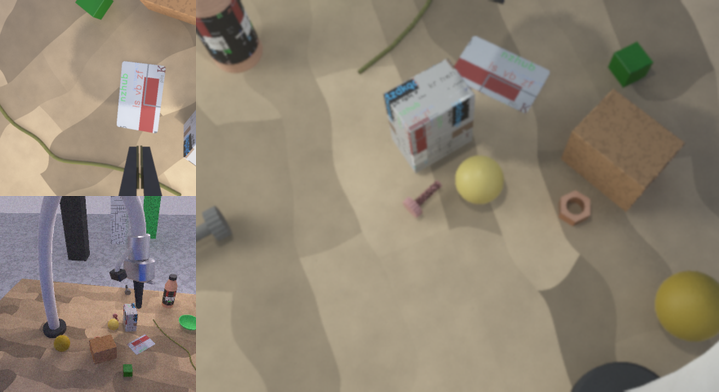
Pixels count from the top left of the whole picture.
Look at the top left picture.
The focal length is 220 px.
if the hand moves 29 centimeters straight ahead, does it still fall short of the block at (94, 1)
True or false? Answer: False
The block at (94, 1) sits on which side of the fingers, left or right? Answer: Left, as far as I can tell.
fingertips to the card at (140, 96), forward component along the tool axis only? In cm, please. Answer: Roughly 15.0 centimeters.
